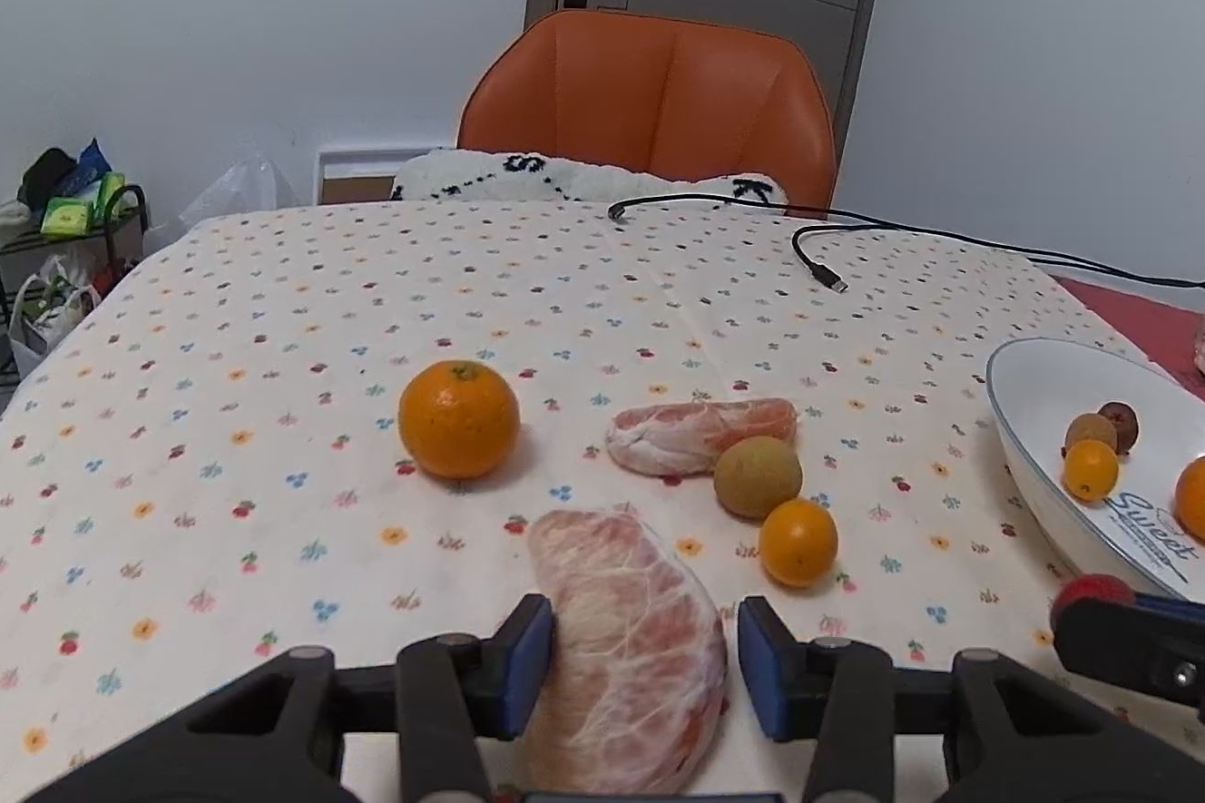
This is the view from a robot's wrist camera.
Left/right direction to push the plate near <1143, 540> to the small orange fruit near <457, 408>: left.
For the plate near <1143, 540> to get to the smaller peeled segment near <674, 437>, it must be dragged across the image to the left.
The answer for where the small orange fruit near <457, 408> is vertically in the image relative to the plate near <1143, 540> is up.
